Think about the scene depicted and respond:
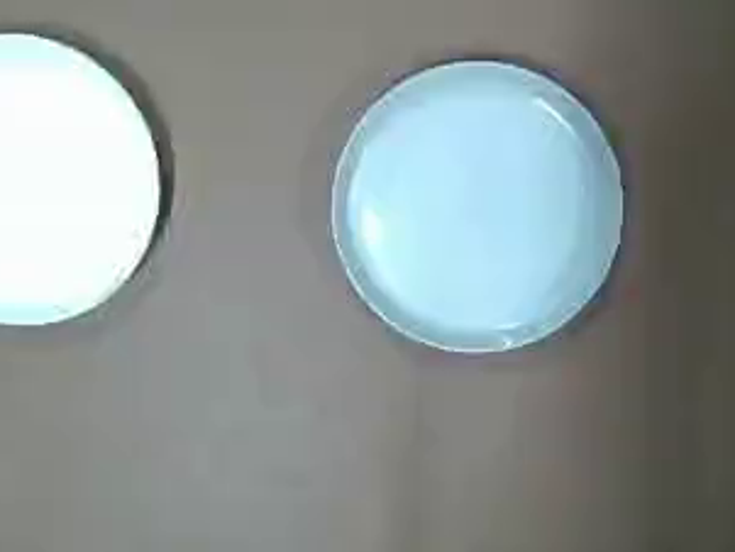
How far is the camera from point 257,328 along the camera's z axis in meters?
0.639

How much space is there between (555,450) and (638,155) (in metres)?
0.205

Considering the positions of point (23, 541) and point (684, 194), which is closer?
point (684, 194)

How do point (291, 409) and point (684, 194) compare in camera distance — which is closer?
point (684, 194)

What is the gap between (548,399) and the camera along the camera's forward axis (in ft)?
2.066

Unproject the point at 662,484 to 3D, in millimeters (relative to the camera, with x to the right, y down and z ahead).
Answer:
(202, 143, 631)

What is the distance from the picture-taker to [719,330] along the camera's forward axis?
0.614 meters

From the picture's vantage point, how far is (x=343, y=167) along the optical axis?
60.4 cm

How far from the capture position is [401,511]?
648mm

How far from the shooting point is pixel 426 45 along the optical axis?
23.83 inches

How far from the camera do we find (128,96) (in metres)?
0.607

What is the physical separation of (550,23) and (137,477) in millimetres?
409

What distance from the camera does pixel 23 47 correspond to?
61.0 centimetres

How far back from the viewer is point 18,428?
661 mm

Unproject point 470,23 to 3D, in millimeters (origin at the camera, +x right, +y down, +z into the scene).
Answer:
(66, -161, 601)

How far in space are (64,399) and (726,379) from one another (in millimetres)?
445

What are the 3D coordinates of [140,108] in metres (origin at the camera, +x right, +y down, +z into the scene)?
(-0.145, -0.108, 0.625)

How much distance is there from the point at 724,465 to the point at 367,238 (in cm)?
28.7

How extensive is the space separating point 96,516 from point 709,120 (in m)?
0.490

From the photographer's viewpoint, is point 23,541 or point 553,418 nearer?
point 553,418

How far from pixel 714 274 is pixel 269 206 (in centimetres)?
29.6
